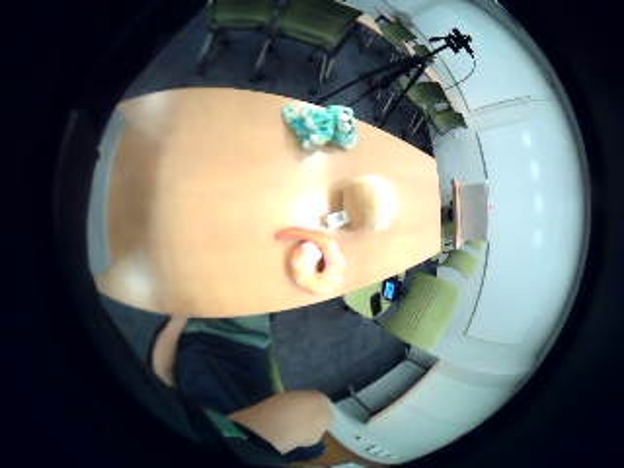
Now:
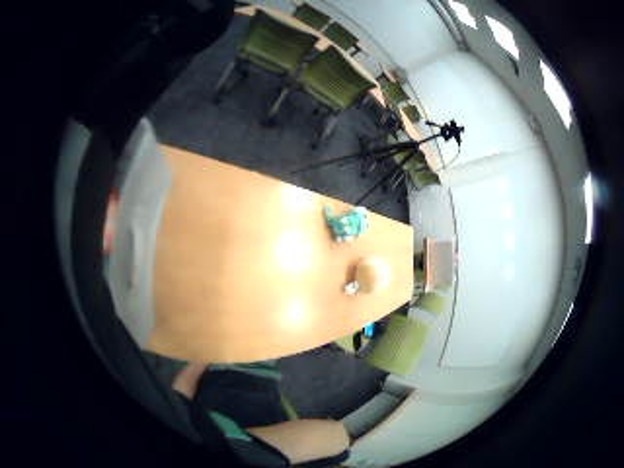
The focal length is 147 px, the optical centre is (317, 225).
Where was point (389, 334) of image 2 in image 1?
[413, 297]
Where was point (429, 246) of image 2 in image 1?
[459, 191]
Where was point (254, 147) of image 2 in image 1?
hidden
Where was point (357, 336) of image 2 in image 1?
[376, 298]
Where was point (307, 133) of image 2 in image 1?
[303, 82]
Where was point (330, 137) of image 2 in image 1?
[330, 81]
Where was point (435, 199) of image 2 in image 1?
[462, 145]
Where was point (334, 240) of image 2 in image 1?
[300, 148]
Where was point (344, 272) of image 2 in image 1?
[325, 197]
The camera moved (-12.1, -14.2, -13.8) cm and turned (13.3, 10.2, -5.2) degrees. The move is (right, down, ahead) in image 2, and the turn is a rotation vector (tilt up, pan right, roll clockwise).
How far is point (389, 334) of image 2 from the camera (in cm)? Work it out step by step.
Same point in image 1: (413, 297)
Lens distortion: too large to triangulate
Depth by eye ≈ 91.9 cm
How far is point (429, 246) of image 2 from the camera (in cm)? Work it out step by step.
Same point in image 1: (459, 191)
Lens distortion: too large to triangulate
Depth by eye ≈ 108.9 cm
